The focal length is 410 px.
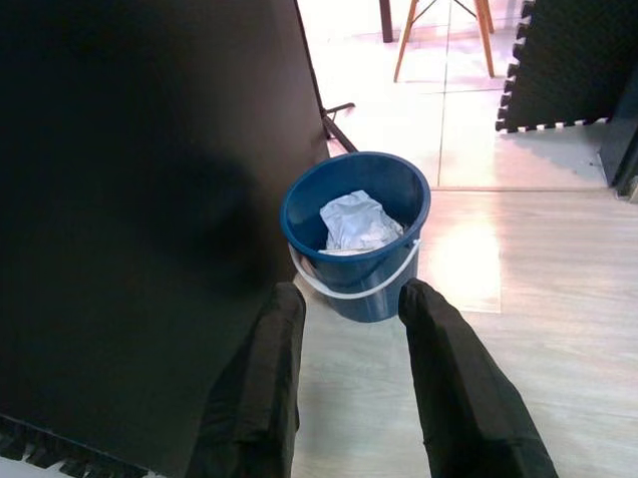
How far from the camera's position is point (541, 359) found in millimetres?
767

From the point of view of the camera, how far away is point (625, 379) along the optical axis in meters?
0.71

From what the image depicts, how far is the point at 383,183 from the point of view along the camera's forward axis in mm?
883

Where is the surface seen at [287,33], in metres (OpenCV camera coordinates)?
(-0.072, -0.468, 0.921)

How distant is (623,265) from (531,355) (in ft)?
1.00

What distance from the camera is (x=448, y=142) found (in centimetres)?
123.9

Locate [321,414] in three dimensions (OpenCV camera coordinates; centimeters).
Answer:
(0.5, 33.9, 78.9)

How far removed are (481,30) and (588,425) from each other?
121.0cm

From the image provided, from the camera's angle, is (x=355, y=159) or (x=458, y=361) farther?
(x=355, y=159)

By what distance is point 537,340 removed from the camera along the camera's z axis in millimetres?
792

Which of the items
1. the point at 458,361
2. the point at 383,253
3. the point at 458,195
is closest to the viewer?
the point at 458,361

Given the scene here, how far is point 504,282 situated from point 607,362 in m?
0.23

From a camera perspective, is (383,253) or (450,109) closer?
(383,253)

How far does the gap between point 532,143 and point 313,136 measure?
0.63 m

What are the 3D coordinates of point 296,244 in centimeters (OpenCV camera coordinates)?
(-4.0, 0.8, 72.9)

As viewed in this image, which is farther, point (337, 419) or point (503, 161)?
point (503, 161)

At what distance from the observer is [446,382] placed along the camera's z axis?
69 mm

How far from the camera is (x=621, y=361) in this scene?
73.4cm

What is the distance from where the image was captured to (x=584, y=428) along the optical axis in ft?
2.23

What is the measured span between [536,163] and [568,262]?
33.8 centimetres

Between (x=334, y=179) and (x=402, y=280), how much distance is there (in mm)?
267

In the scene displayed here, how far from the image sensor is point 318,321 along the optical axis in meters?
0.93

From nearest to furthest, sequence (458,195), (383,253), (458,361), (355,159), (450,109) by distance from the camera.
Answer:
(458,361), (383,253), (355,159), (458,195), (450,109)
